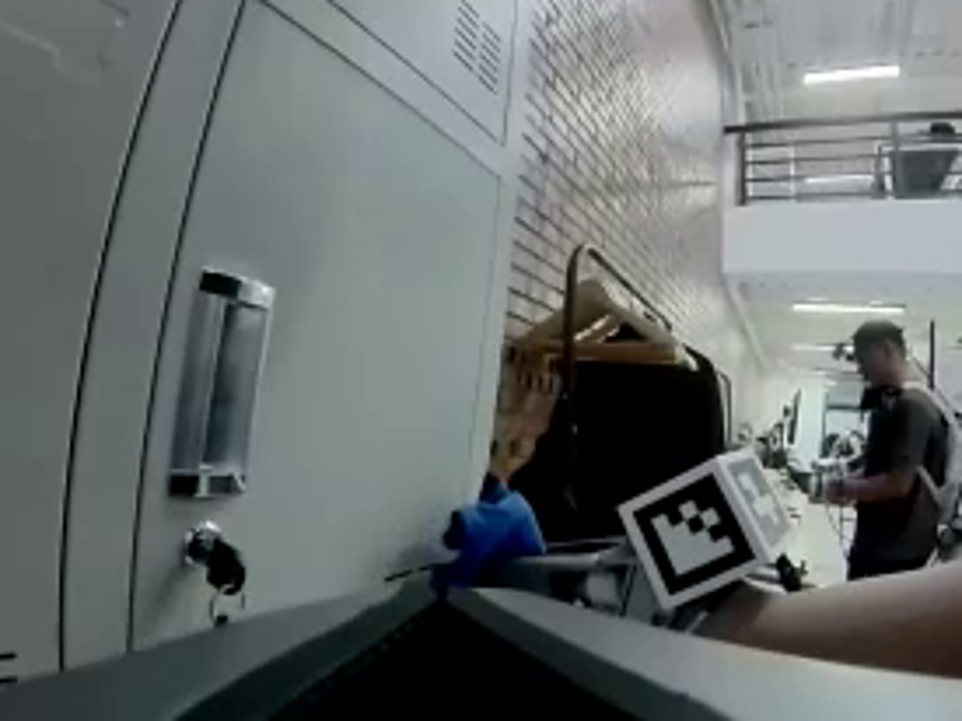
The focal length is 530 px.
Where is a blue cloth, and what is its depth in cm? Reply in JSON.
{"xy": [487, 533], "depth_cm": 34.3}
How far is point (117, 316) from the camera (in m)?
0.199
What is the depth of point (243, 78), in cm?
24.0
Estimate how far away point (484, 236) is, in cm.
42.5
